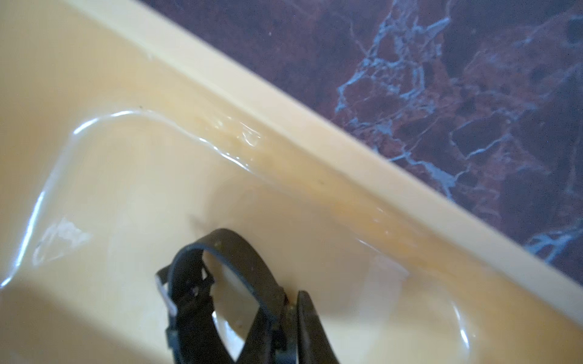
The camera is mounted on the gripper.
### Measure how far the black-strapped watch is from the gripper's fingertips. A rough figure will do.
2 cm.

